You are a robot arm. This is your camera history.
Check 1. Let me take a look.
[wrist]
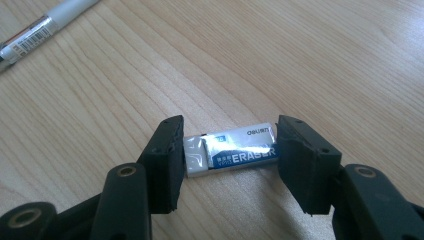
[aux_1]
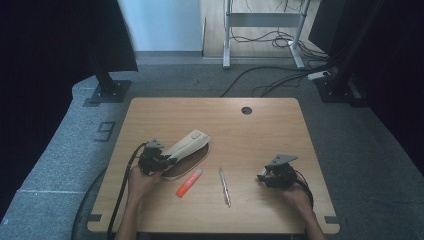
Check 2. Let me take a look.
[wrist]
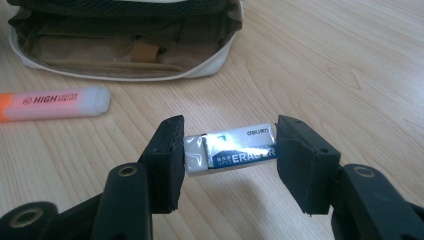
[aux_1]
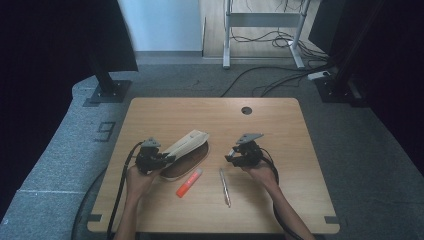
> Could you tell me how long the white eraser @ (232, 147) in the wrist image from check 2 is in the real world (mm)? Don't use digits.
Thirty-six millimetres.
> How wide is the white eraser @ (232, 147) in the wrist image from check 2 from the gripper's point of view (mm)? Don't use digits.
Sixteen millimetres.
